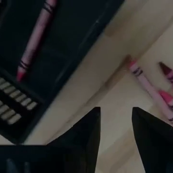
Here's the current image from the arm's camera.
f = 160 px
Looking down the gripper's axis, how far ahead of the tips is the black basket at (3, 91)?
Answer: 4.4 cm
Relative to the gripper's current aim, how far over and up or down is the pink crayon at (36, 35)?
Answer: 7.4 cm to the left, 5.2 cm up
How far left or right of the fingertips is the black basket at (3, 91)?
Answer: 11.0 cm to the left
